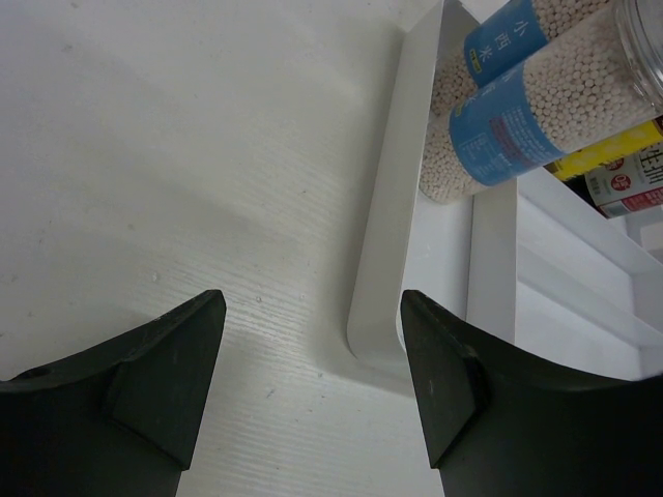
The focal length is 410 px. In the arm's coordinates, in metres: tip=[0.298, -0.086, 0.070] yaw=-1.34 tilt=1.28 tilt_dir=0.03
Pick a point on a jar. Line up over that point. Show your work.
Jar: pixel (591, 85)
Where the gripper would land: (247, 322)
Gap right in the image ≈ 0.110 m
Gap up in the image ≈ 0.101 m
Image right, in the arm's axes = (cos(yaw), sin(yaw)) = (cos(-1.34), sin(-1.34)) = (0.229, -0.973)
Image up, in the arm's axes = (-sin(yaw), cos(yaw)) = (0.973, 0.229)
Move = gap right * image right + gap up * image up = 0.110 * (0.229, -0.973) + 0.101 * (0.973, 0.229) = (0.123, -0.084) m
New position = tip + move = (0.298, -0.086) + (0.123, -0.084) = (0.421, -0.170) m
Distance to move = sqrt(0.123^2 + (-0.084)^2) = 0.149 m
Lined up to begin with (within 0.02 m)? 0.149 >= 0.02, so no
